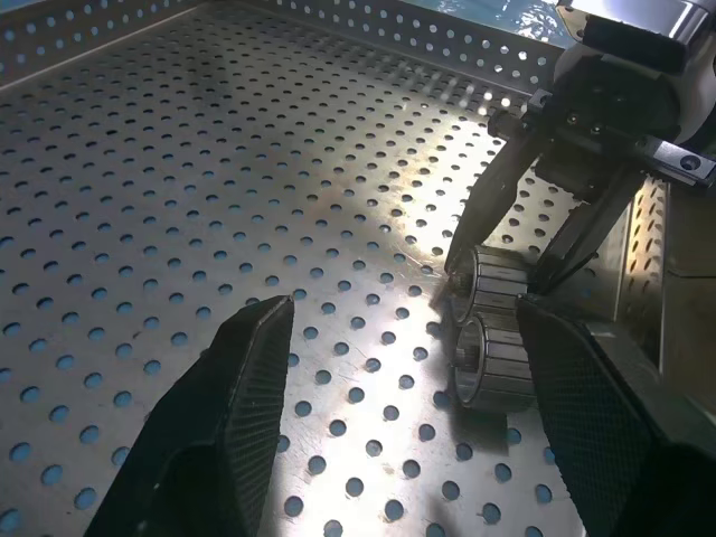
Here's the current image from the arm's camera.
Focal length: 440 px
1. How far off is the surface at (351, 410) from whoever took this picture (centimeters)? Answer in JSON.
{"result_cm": 16.9}
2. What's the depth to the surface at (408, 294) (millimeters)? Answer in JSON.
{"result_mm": 209}
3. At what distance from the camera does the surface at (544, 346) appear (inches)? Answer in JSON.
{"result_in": 3.6}
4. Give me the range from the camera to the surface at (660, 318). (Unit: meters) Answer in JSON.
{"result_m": 0.182}
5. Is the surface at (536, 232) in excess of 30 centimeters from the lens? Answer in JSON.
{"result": false}
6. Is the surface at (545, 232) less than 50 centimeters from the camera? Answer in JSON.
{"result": true}
